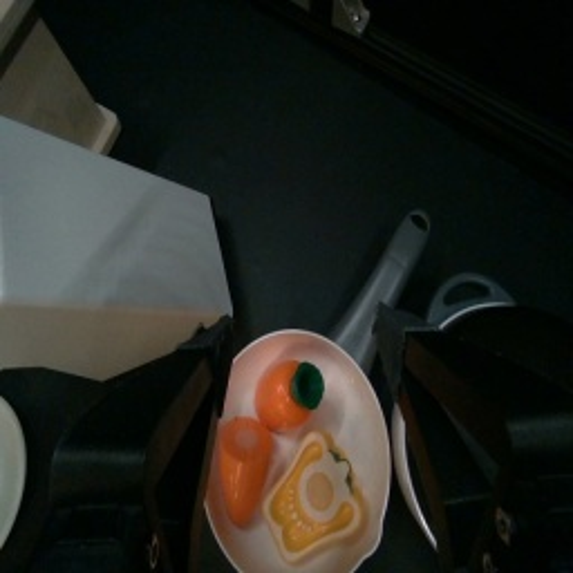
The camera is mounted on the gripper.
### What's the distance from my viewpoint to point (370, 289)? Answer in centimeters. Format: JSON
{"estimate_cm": 25.0}

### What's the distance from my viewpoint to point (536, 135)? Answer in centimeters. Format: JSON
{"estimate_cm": 30.4}

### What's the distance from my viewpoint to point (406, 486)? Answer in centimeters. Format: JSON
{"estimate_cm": 20.1}

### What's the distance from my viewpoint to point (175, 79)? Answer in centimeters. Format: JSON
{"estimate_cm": 35.5}

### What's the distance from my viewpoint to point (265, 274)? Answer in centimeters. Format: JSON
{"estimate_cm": 29.1}

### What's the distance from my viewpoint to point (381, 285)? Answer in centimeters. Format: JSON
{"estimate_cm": 25.0}

